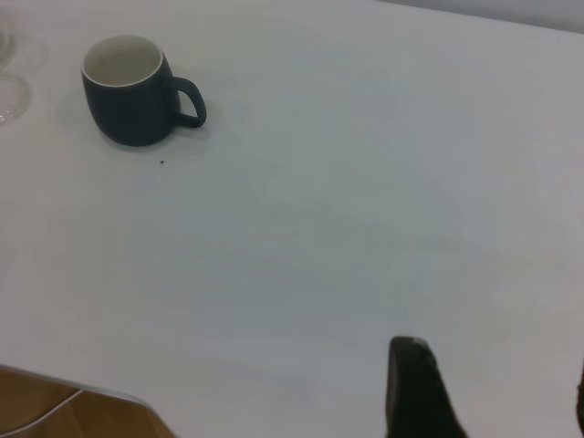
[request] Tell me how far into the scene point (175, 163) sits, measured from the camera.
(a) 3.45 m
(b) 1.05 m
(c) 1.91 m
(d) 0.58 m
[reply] d
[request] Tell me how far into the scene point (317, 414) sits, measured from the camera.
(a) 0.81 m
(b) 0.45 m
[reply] b
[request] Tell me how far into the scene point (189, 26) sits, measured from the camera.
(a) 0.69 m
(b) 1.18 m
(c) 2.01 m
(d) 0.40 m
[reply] a
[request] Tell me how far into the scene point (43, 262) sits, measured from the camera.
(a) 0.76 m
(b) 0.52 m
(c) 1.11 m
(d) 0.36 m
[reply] b
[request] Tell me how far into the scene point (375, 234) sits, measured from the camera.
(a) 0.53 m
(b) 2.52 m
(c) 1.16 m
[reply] a
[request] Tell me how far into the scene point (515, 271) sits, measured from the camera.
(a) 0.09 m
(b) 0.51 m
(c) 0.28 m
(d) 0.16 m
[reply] b
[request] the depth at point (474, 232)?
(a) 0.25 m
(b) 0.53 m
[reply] b
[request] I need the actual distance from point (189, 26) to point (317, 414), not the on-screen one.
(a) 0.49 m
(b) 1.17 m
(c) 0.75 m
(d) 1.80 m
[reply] a
